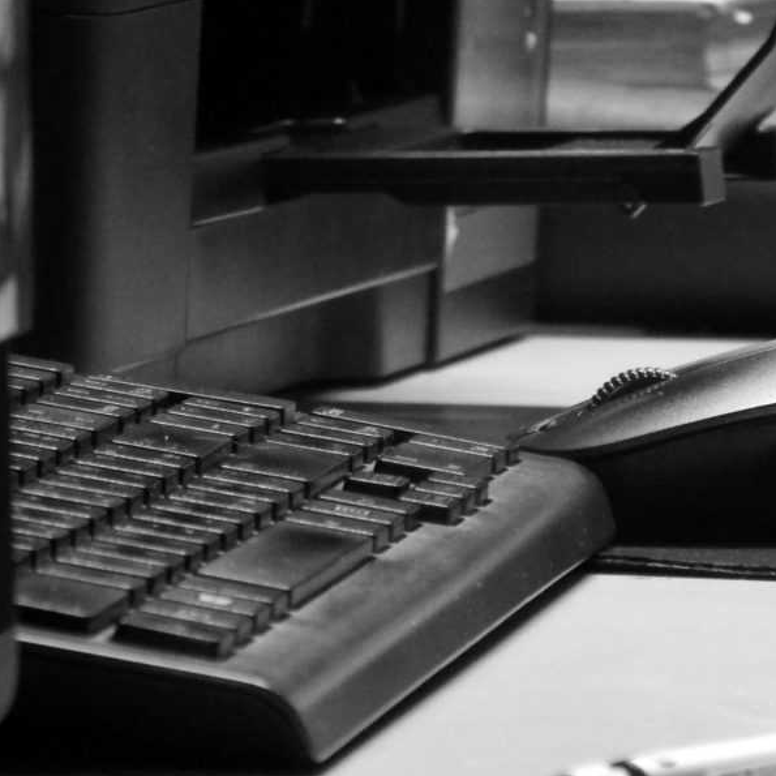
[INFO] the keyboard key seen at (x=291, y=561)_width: 1.6 cm
